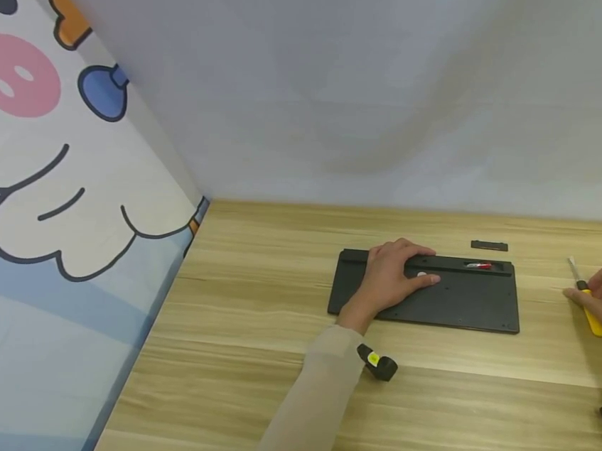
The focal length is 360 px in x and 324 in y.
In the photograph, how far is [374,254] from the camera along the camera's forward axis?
0.567 metres

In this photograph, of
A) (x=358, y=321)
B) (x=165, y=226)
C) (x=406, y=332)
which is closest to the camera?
(x=358, y=321)

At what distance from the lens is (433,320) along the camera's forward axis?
0.511 meters

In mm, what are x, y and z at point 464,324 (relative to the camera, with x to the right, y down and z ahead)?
(238, 161, 496)

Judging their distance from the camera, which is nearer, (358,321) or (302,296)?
(358,321)

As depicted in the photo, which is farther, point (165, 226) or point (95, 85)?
point (165, 226)

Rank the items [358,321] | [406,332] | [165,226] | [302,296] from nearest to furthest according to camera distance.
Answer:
[358,321] < [406,332] < [302,296] < [165,226]

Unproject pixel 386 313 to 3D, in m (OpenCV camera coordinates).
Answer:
(0.130, 0.150, 0.537)

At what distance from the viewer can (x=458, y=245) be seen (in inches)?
22.86

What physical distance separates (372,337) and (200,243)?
36.5cm

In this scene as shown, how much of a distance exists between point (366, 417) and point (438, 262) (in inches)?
10.56

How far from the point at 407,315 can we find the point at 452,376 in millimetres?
109

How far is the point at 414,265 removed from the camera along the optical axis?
0.564 meters

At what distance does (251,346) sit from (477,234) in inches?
16.42

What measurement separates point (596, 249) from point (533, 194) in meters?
0.140

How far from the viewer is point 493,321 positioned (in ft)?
1.598

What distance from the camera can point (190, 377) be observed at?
1.829 feet

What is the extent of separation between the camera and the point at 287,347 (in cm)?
54.6

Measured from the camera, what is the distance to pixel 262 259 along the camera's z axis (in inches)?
25.43

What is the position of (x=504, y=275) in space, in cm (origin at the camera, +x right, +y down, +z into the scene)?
(31.2, 8.5, 51.5)

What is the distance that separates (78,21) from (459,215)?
606 mm

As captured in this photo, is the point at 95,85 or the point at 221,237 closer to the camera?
the point at 95,85

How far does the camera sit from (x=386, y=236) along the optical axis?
2.002 ft
